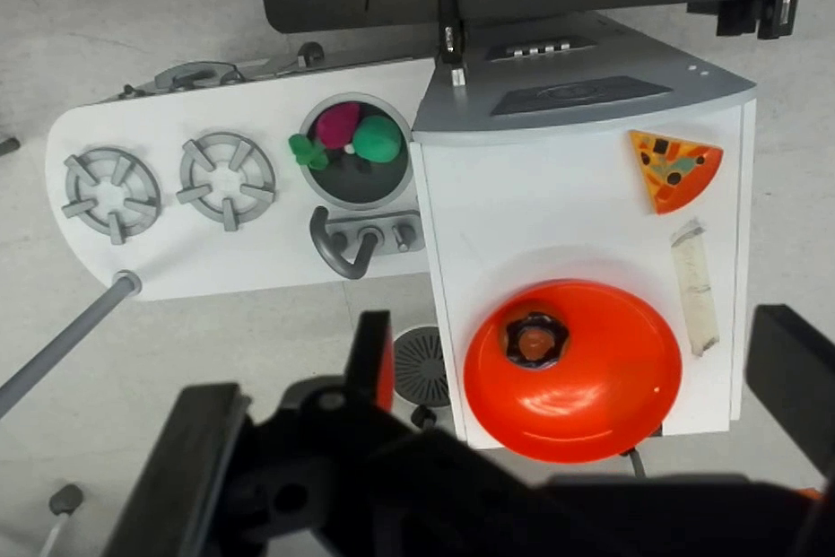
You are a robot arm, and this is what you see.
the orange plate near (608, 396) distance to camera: 59.0 centimeters
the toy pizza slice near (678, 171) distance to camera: 49.1 centimeters
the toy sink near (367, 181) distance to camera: 94.1 centimeters
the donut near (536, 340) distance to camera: 54.7 centimeters
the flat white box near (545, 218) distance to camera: 52.7 centimeters
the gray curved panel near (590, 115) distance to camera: 48.1 centimeters
